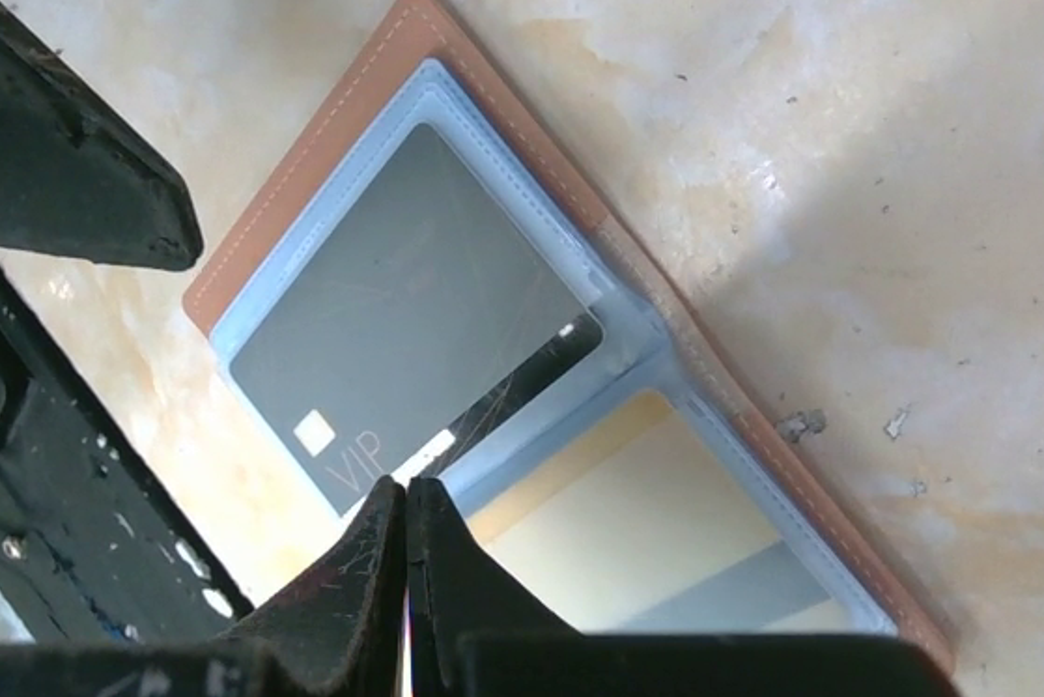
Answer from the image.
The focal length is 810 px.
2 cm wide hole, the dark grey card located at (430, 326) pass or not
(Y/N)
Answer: N
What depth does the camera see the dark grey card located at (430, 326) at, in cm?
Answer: 16.9 cm
